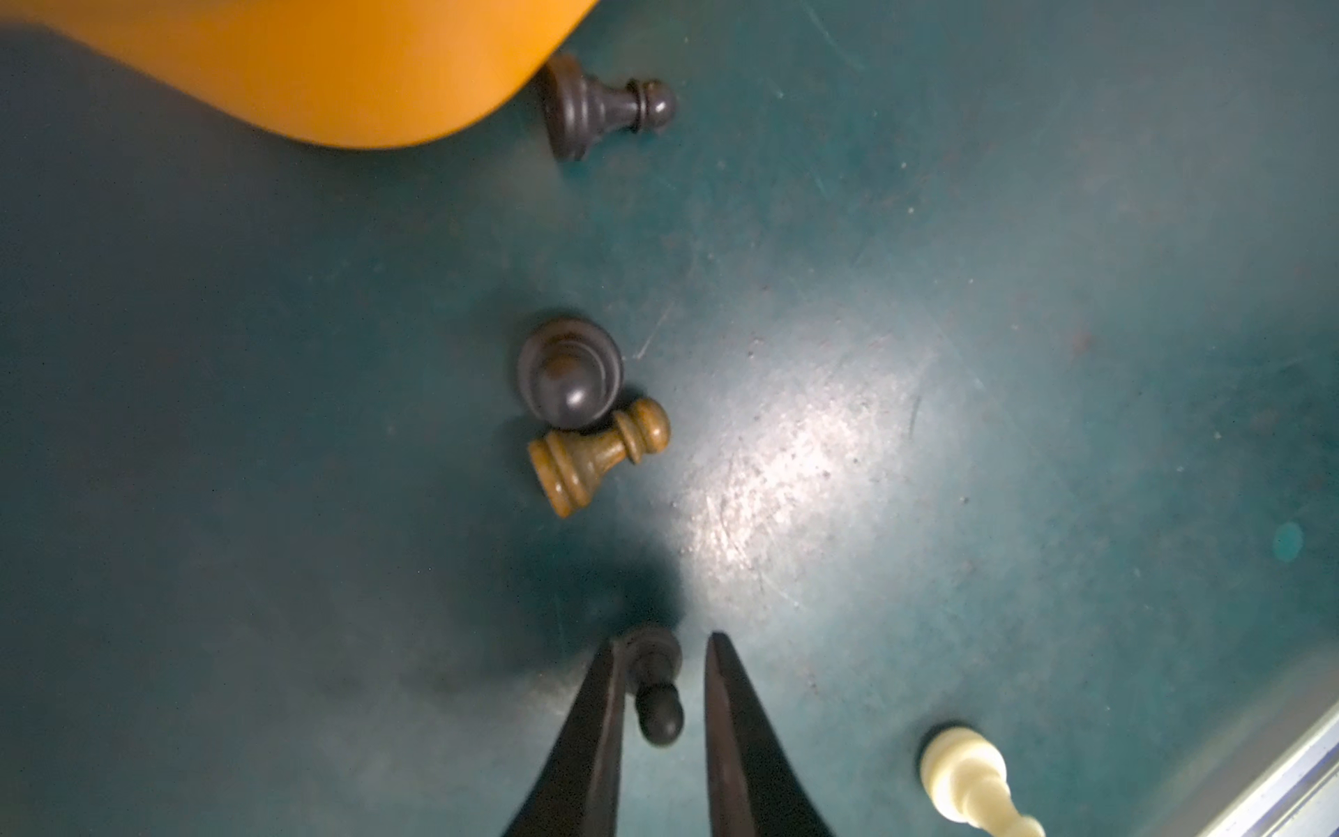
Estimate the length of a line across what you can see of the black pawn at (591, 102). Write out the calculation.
Physical size ≈ 2.3 cm
Opposite edges: (544, 111), (668, 88)
Size in the image = √((668 − 544)² + (111 − 88)²) = 126 px
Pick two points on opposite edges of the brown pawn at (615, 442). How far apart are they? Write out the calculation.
Physical size ≈ 2.6 cm
Opposite edges: (540, 483), (666, 415)
Size in the image = √((666 − 540)² + (483 − 415)²) = 143 px
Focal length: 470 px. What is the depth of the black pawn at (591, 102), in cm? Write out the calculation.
Depth = focal length × physical size / size in the image = 470 × 2.3 / 126 = 8.6 cm
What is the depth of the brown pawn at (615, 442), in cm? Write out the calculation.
Depth = focal length × physical size / size in the image = 470 × 2.6 / 143 = 8.5 cm
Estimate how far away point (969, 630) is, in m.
0.121
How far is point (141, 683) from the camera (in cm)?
9.0
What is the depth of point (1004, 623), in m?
0.122
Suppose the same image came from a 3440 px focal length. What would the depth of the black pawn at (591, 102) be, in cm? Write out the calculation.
Depth = focal length × physical size / size in the image = 3440 × 2.3 / 126 = 62.8 cm
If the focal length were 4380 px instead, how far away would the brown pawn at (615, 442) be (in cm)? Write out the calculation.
Depth = focal length × physical size / size in the image = 4380 × 2.6 / 143 = 79.6 cm
